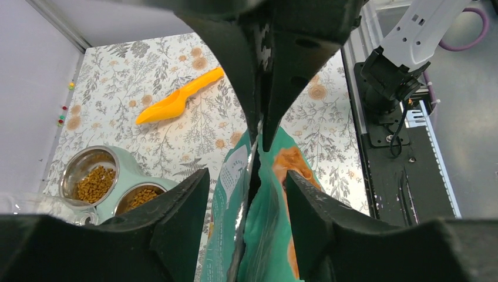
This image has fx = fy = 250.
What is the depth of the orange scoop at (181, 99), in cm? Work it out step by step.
Actual span ≈ 4.3 cm
Endpoints: (175, 90), (185, 106)
Span in pixels = √((185 - 175)² + (106 - 90)²) = 19 px
Depth = focal length · actual span / span in pixels = 250 · 4.3 / 19 = 56.6 cm
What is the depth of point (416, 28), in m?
0.334
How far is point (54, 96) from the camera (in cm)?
66.2
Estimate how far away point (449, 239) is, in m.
0.032
